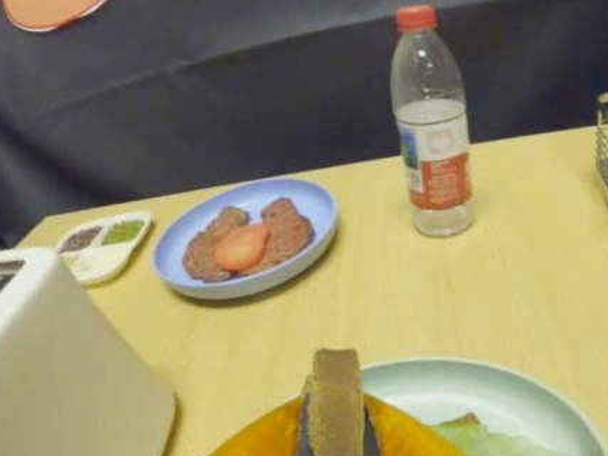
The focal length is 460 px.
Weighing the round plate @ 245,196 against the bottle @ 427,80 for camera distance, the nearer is the bottle.
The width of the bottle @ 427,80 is 0.061 metres.
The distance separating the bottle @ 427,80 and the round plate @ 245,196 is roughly 0.301 metres.
